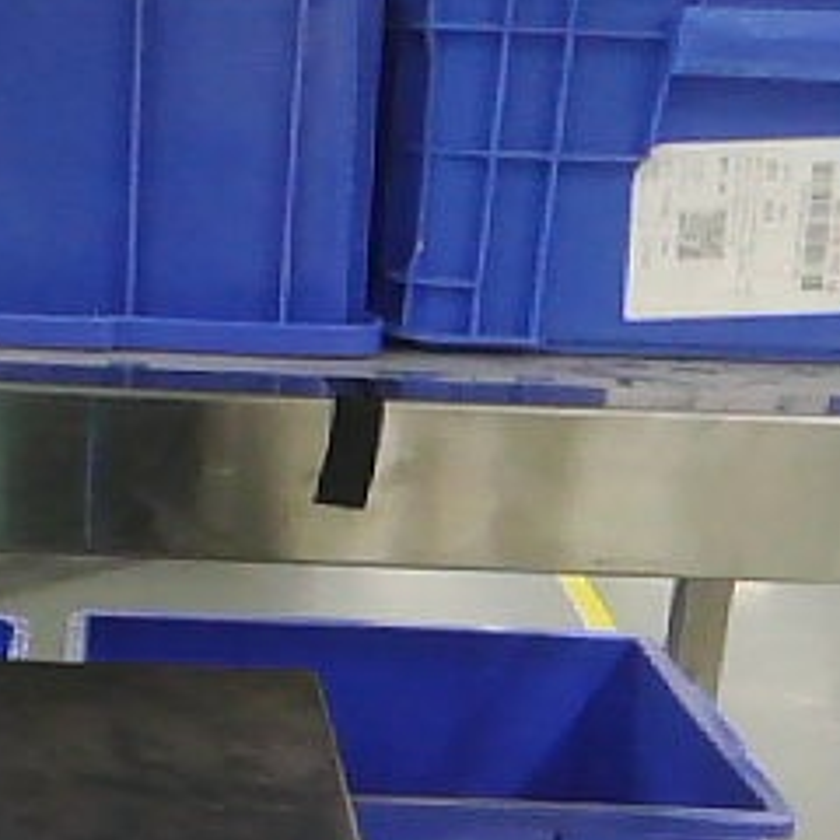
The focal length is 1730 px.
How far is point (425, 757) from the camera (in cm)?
143.8
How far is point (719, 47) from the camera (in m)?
0.719
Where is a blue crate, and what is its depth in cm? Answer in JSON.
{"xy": [568, 827], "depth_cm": 114.9}
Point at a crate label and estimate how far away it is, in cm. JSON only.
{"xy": [747, 225], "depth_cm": 76.2}
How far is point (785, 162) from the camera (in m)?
0.735
